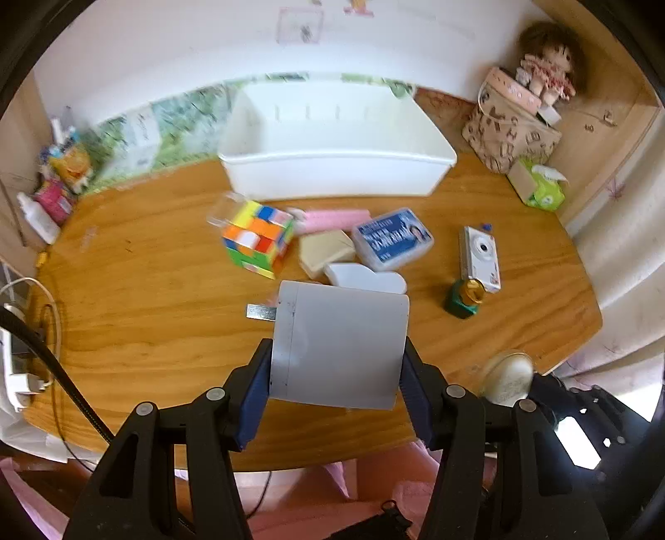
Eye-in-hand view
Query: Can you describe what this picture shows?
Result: A gripper reaches over a wooden table holding a white tub, a colourful puzzle cube, a small silver camera and other small items, with a doll sitting on top of a patterned container at the back.
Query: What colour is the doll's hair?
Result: The doll's hair is dark brown.
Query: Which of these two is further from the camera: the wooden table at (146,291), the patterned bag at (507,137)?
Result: The patterned bag
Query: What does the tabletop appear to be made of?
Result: The tabletop appears to be made of wood.
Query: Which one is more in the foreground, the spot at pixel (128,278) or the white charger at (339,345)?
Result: The white charger at (339,345)
